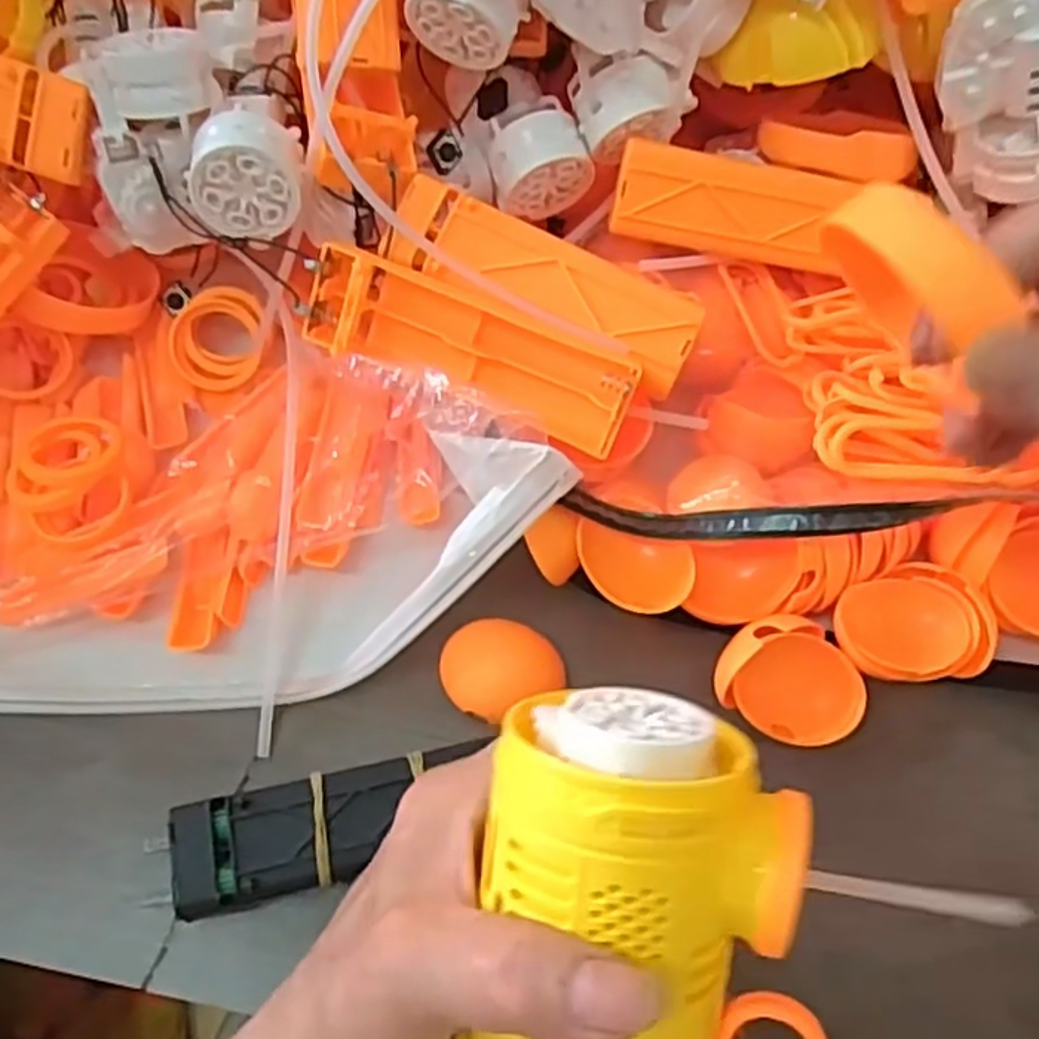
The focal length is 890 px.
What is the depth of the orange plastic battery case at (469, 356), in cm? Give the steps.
Endpoints: (325, 291), (626, 414)
Real span ≈ 10.8 cm
Span in pixels = √((626 - 325)² + (414 - 291)²) = 325 px
Distance = focal length × real span / span in pixels = 890 × 10.8 / 325 = 29.6 cm
